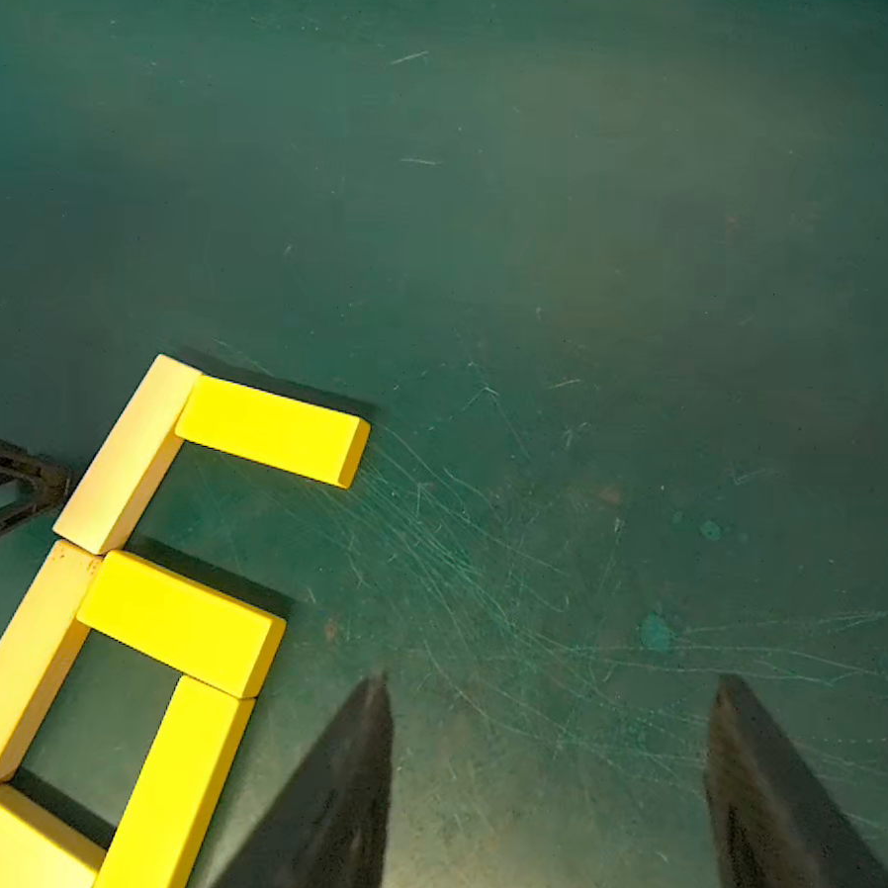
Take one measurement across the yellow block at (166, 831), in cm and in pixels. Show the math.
Actual size ≈ 3.5 cm
Edges: (123, 814), (200, 845)
Apparent size = √((200 - 123)² + (845 - 814)²) = 83 px
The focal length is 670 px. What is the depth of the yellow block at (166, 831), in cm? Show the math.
Distance = focal length × actual size / apparent size = 670 × 3.5 / 83 = 28.3 cm
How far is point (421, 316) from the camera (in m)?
0.348
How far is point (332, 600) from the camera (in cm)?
30.1
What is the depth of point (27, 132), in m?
0.444
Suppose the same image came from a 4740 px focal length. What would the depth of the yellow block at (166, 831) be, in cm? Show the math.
Distance = focal length × actual size / apparent size = 4740 × 3.5 / 83 = 199.9 cm
